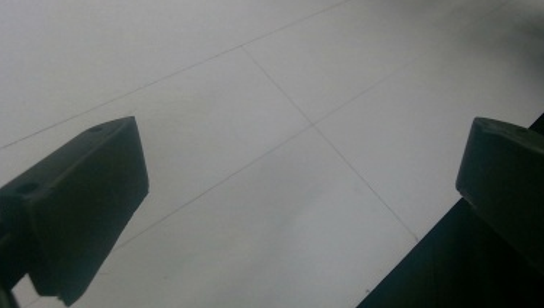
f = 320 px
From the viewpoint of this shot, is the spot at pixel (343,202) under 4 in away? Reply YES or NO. NO.
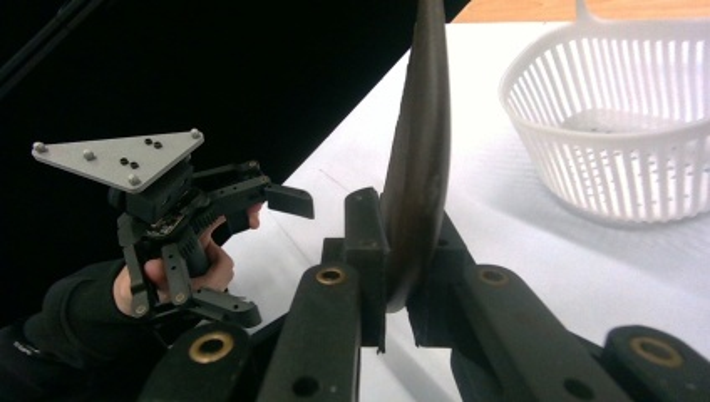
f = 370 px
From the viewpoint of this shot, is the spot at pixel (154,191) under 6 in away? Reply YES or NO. NO.
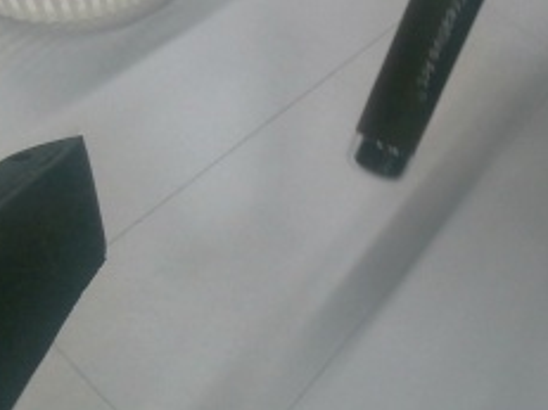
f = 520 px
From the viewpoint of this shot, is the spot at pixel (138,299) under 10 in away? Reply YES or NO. YES.
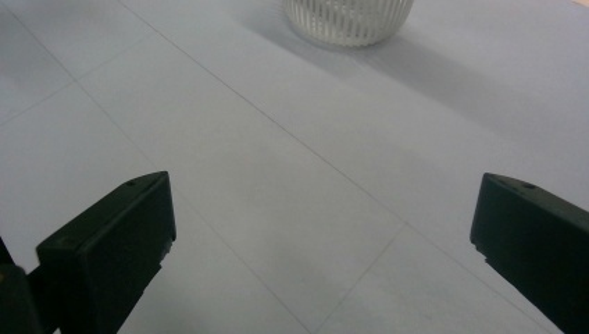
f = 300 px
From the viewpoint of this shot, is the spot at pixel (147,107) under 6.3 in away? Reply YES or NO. NO.
